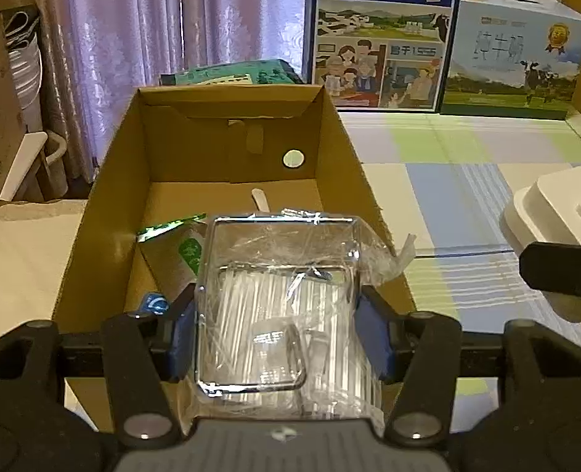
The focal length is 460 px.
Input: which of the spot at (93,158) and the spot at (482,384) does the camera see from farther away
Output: spot at (93,158)
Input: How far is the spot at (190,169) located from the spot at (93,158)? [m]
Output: 1.381
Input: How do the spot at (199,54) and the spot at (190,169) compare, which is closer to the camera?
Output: spot at (190,169)
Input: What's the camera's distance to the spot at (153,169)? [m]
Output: 0.537
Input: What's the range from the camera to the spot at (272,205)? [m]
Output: 0.528
